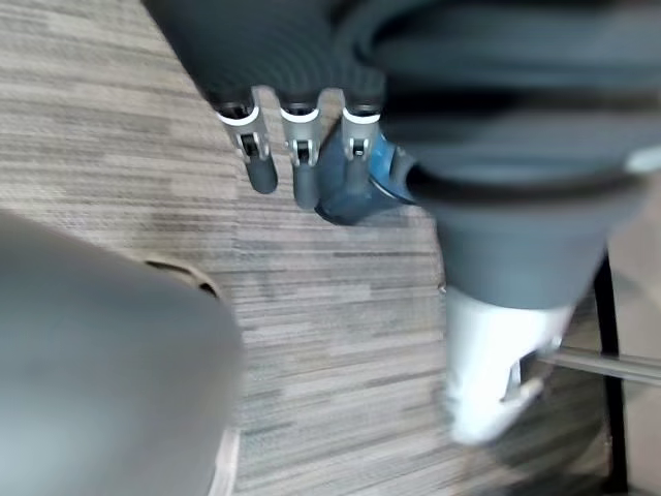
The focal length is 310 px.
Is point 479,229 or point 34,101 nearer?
point 479,229

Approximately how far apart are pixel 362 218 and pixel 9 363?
58.1 centimetres

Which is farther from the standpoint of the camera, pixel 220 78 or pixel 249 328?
pixel 249 328

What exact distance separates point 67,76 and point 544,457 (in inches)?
54.21

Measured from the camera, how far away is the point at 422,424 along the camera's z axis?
0.732 meters

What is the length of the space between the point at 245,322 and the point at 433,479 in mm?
581

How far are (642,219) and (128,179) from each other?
1.279 m

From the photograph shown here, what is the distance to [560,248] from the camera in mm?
63

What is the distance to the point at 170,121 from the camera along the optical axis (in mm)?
565

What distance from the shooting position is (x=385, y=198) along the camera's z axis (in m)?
0.513

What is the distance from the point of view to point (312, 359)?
634 millimetres

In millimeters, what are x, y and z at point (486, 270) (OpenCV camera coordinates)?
(33, 3, 70)

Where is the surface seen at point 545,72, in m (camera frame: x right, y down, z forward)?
(0.026, -0.023, 0.040)

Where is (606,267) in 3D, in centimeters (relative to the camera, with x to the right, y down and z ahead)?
(82.8, 3.4, 97.8)

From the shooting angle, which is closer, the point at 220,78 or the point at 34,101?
the point at 220,78

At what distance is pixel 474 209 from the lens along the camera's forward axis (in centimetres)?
6.2

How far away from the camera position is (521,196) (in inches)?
2.24

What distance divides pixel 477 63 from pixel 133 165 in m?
0.629

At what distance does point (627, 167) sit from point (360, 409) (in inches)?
27.97

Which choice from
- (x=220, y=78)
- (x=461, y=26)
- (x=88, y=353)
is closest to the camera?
(x=461, y=26)

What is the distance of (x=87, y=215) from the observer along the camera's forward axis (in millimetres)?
498

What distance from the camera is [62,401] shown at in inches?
3.84

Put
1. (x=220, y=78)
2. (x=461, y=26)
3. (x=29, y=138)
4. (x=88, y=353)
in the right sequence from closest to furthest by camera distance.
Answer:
1. (x=461, y=26)
2. (x=220, y=78)
3. (x=88, y=353)
4. (x=29, y=138)
